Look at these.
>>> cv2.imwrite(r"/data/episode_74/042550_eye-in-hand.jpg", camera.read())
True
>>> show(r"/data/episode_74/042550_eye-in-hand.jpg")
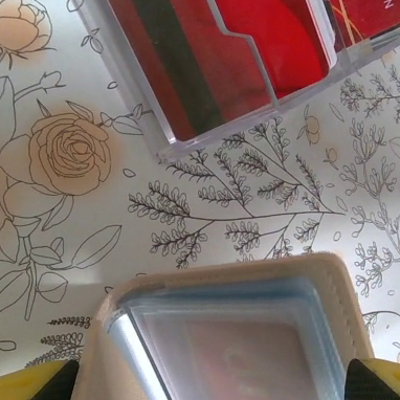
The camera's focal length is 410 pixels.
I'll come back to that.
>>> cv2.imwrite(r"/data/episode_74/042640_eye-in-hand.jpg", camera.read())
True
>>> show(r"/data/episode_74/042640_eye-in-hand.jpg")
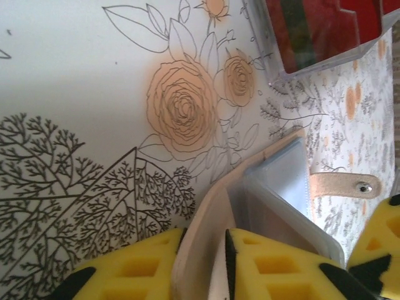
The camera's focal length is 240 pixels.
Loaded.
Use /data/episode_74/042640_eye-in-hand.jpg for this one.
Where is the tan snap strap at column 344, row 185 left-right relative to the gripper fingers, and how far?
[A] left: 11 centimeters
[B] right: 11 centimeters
[B]
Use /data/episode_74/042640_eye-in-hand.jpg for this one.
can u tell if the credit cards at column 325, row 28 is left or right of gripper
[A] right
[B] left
[A]
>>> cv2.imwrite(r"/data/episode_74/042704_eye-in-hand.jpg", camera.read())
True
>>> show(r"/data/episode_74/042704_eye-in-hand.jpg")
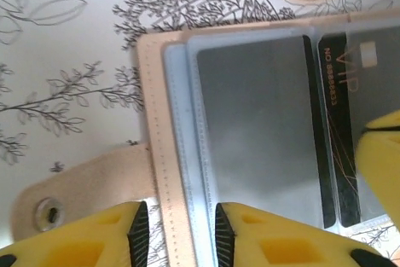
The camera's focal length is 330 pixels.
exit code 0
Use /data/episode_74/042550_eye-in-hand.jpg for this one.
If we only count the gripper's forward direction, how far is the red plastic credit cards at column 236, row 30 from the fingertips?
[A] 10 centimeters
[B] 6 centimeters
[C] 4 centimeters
[B]
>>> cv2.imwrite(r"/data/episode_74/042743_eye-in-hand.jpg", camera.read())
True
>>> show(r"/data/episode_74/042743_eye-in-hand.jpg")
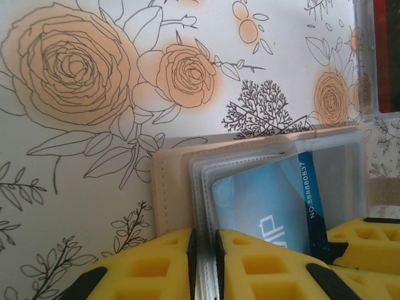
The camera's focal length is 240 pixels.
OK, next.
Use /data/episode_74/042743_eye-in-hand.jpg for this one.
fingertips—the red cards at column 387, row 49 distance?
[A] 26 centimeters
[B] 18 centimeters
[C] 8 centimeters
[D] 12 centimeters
[B]
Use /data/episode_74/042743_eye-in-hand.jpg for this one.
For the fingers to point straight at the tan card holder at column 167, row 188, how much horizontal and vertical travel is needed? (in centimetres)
Left: 1 centimeter and up: 2 centimeters.
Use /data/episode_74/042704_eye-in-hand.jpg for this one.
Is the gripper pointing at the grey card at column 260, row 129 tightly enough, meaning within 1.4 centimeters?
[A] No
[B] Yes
[A]
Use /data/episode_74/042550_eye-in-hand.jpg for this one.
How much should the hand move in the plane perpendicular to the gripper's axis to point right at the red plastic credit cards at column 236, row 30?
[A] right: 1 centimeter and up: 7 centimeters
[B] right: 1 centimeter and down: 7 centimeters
[A]
